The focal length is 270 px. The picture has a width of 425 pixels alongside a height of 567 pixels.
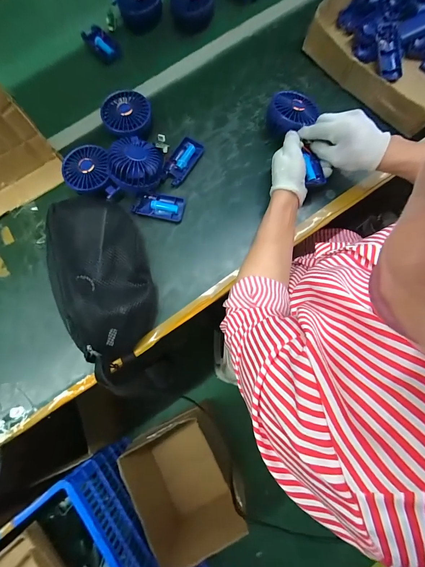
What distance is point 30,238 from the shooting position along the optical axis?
1.591 feet

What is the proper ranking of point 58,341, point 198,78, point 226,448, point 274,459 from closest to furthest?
point 274,459 → point 58,341 → point 198,78 → point 226,448

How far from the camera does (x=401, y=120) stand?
1.596 ft

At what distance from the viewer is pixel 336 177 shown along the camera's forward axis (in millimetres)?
494

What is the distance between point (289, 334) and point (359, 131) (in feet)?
1.15

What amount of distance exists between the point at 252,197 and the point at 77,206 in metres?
0.30

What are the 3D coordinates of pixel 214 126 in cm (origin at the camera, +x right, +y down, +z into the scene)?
(0.3, -29.9, 51.4)

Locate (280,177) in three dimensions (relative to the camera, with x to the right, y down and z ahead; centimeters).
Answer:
(10.6, -16.4, 41.8)

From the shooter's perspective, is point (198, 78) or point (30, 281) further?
point (198, 78)

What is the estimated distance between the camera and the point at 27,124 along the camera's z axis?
433 mm

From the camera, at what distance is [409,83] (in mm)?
531

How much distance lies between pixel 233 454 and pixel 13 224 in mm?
874

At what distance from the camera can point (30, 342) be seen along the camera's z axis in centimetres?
45.4

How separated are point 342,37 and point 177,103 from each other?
376mm

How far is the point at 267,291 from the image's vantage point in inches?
15.34

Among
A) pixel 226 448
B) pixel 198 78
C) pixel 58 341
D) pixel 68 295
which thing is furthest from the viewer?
pixel 226 448

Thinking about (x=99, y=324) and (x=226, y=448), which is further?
(x=226, y=448)

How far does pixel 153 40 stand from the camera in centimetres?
59.2

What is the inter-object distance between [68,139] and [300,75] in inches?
18.55

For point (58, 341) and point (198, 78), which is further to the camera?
point (198, 78)

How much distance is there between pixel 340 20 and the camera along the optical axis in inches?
21.84

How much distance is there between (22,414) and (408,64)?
93.9 centimetres

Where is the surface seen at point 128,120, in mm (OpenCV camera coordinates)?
(-151, -294, 487)
